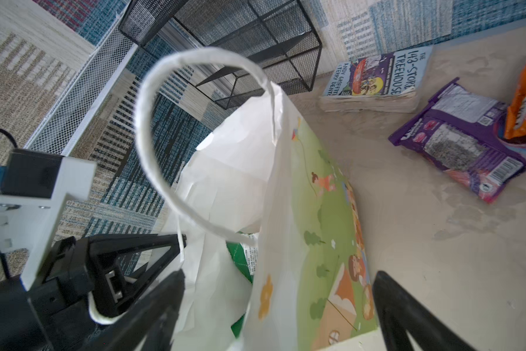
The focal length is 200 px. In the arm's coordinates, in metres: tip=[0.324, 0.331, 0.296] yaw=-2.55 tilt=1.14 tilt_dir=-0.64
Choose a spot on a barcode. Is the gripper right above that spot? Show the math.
Barcode: pixel (510, 165)
Where the gripper would land: (388, 298)
Offset right in the picture ≈ 0.182 m
Offset up in the picture ≈ 0.129 m
Picture right, in the arm's axes = (cos(yaw), sin(yaw)) = (cos(-2.55), sin(-2.55)) = (-0.830, -0.558)
Picture up, in the arm's axes = (-sin(yaw), cos(yaw)) = (0.558, -0.830)
Move = offset right × picture right + offset up × picture up = 0.182 × (-0.830, -0.558) + 0.129 × (0.558, -0.830) = (-0.079, -0.209) m
Goal = tip + move = (0.324, 0.331) + (-0.079, -0.209) = (0.245, 0.122) m
Length of the move = √((-0.079)² + (-0.209)²) = 0.223 m
Lined up (within 0.02 m)? 0.223 ≥ 0.02, so no
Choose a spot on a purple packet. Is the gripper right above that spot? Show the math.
Purple packet: pixel (456, 131)
Where the gripper would land: (388, 298)
Offset right in the picture ≈ 0.150 m
Offset up in the picture ≈ 0.189 m
Picture right, in the arm's axes = (cos(yaw), sin(yaw)) = (cos(-2.55), sin(-2.55)) = (-0.830, -0.558)
Picture up, in the arm's axes = (-sin(yaw), cos(yaw)) = (0.558, -0.830)
Move = offset right × picture right + offset up × picture up = 0.150 × (-0.830, -0.558) + 0.189 × (0.558, -0.830) = (-0.019, -0.241) m
Goal = tip + move = (0.324, 0.331) + (-0.019, -0.241) = (0.305, 0.090) m
Length of the move = √((-0.019)² + (-0.241)²) = 0.242 m
Lined up (within 0.02 m)? 0.242 ≥ 0.02, so no
